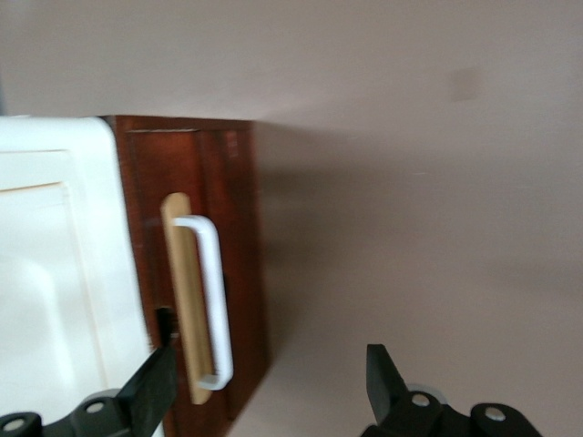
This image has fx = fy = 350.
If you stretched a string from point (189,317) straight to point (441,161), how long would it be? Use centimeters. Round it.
29 cm
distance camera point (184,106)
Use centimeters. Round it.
45 cm
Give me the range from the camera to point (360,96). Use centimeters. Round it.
37 cm
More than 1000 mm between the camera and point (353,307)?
no
